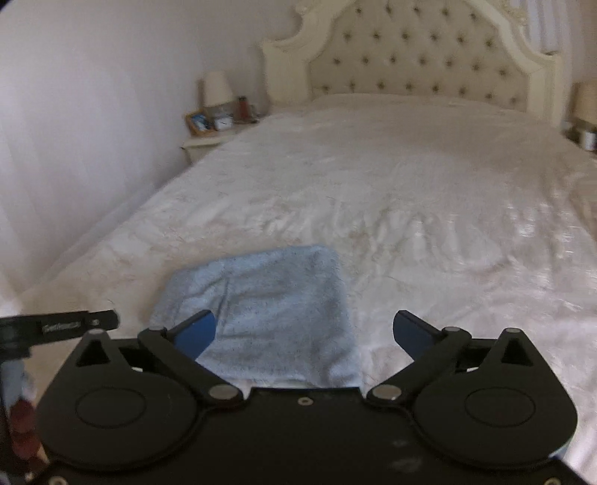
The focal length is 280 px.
1. Give an estimate of the distance between the spot at (181,180) and the spot at (127,212).
A: 40 centimeters B: 74 centimeters C: 138 centimeters D: 22 centimeters
B
2. From where the camera stands, is the spot at (409,260) or the spot at (343,81) closer?
A: the spot at (343,81) B: the spot at (409,260)
B
3. Depth estimate for the spot at (426,234), please.
A: 48 centimeters B: 301 centimeters C: 163 centimeters D: 88 centimeters
A
4. Identify whichever of the spot at (446,60) and the spot at (127,212) lies farther from the camera.
A: the spot at (127,212) B: the spot at (446,60)
A
5. Please report the distance between the lens and the spot at (448,304).
A: 35 centimeters B: 70 centimeters
A
6. How far does the camera sit from the spot at (181,180)?
A: 39 centimeters B: 176 centimeters C: 19 centimeters D: 83 centimeters
D
